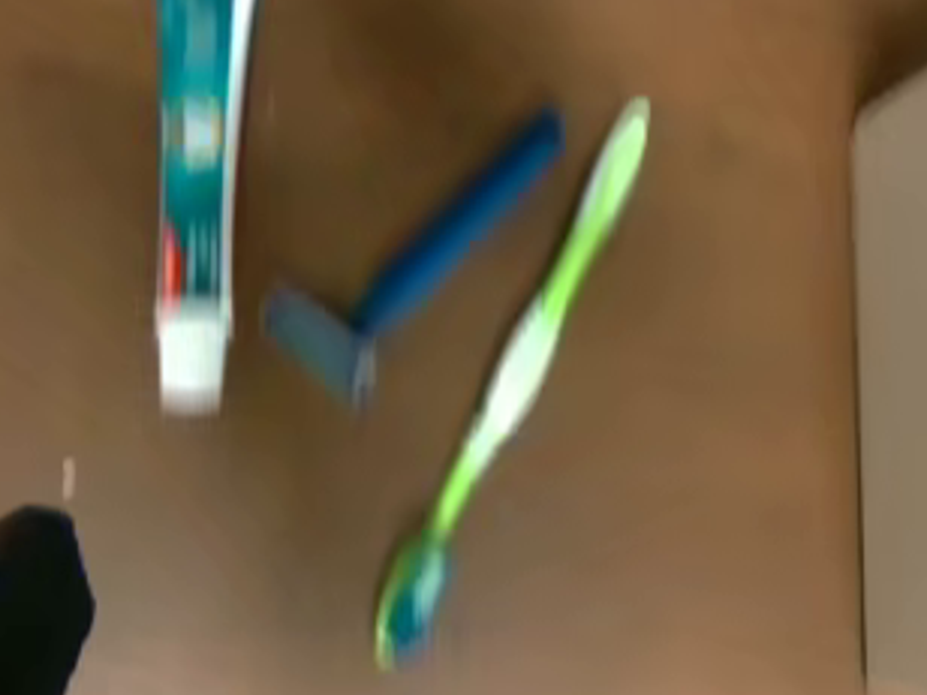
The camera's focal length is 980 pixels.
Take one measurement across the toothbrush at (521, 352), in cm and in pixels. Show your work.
Actual span ≈ 19.6 cm
Edges: (379, 664), (637, 100)
Apparent span = √((637 − 379)² + (664 − 100)²) = 620 px
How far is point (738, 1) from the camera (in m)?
0.365
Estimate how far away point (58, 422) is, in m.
0.273
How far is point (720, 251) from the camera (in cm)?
33.4
